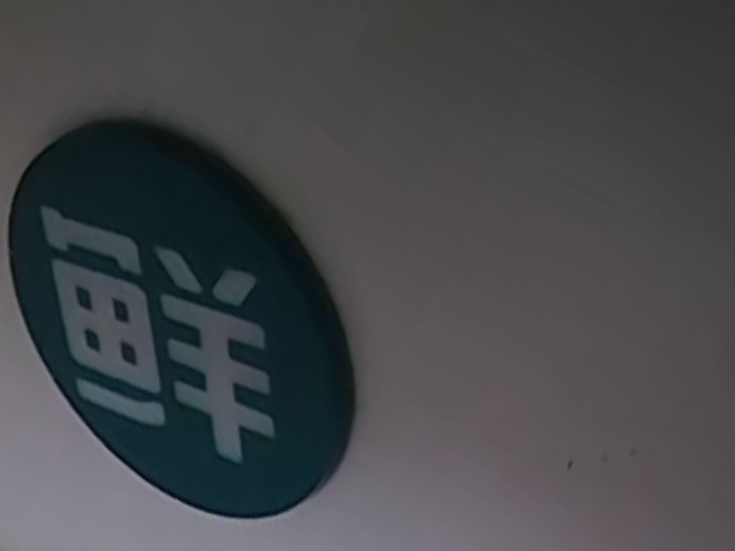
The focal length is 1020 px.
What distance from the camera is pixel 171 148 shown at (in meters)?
0.88

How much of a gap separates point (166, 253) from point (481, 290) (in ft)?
1.04

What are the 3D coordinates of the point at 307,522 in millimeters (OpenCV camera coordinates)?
(-59, 240, 988)

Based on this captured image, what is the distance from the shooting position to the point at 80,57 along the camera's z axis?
3.624 ft

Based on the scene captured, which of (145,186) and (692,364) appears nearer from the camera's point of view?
(692,364)

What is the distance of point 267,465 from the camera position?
976mm

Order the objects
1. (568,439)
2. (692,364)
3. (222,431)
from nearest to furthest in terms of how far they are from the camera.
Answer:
(692,364), (568,439), (222,431)

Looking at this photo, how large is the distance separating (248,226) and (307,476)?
256 millimetres

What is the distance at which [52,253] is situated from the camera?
3.335 ft

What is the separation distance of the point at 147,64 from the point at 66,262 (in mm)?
221

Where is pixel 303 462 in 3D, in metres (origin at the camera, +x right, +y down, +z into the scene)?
(-0.060, 0.175, 0.952)

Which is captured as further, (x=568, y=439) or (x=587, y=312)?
(x=568, y=439)

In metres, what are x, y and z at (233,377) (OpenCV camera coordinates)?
(-0.124, 0.095, 0.941)

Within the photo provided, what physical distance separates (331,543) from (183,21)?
0.52 metres

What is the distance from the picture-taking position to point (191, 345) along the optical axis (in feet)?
3.13

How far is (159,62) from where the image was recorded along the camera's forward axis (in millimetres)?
1033

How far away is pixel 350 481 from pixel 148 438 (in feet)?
0.81

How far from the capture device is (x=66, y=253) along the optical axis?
1.00 meters

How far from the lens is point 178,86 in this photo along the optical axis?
1040 millimetres

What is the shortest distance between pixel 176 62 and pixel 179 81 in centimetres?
2.5

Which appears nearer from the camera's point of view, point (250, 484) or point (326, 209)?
point (326, 209)

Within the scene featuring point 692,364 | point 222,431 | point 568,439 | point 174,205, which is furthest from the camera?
point 222,431

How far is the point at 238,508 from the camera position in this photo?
3.376 feet
